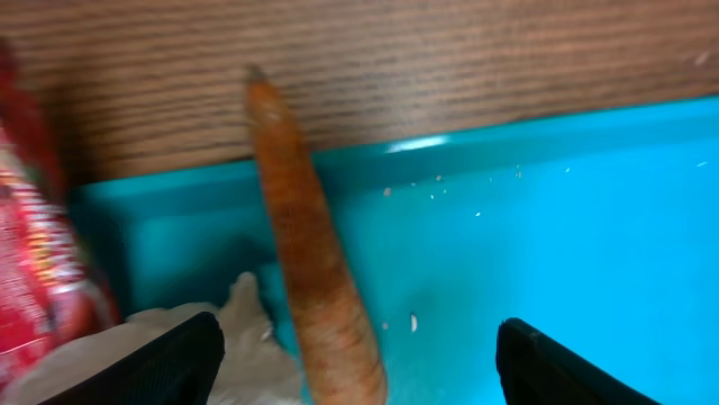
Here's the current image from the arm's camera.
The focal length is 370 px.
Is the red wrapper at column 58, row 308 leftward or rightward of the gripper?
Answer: Left
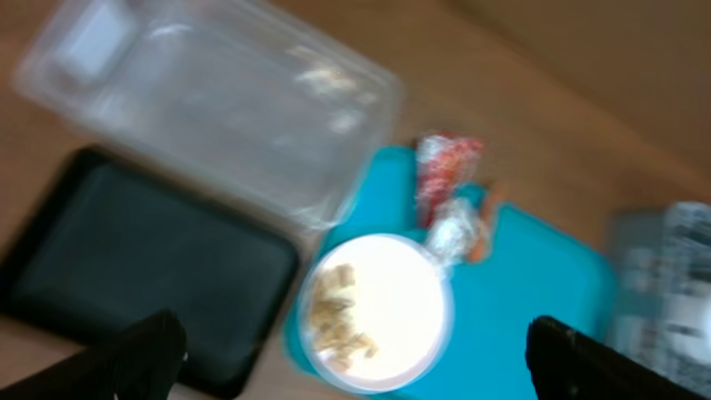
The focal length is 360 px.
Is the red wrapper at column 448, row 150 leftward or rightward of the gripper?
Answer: Right
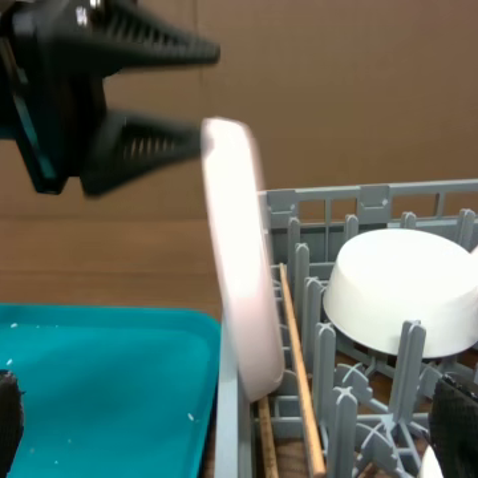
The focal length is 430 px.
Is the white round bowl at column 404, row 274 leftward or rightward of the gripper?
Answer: Right
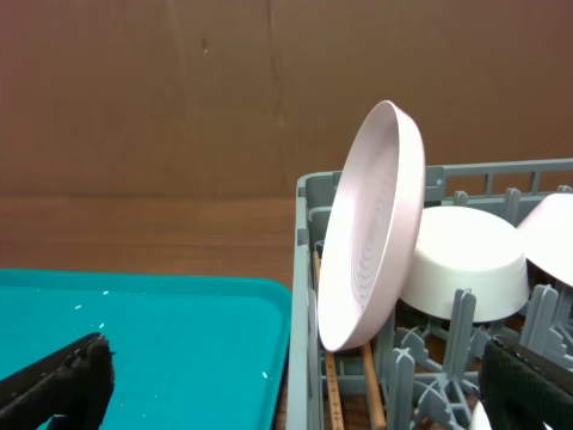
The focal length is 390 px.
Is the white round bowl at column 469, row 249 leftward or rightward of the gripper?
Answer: Right
